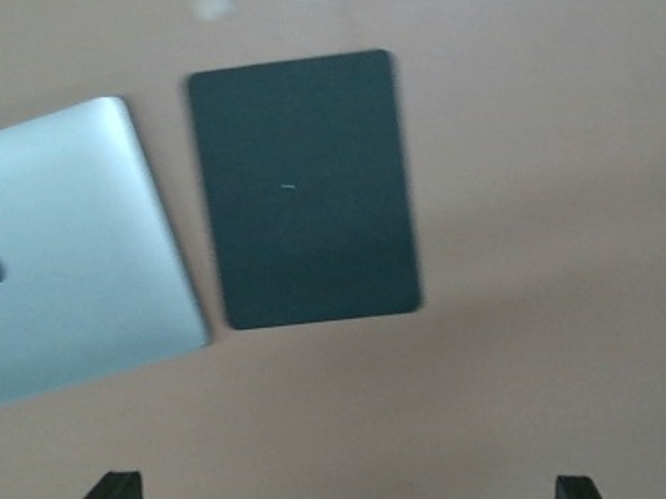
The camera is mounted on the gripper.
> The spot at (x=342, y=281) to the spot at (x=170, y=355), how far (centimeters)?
15.5 cm.
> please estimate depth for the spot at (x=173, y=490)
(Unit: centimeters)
62.7 cm.
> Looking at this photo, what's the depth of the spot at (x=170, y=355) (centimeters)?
58.7 cm.
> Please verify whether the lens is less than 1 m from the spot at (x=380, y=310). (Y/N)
Y.
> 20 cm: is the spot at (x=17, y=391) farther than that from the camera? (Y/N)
Y.
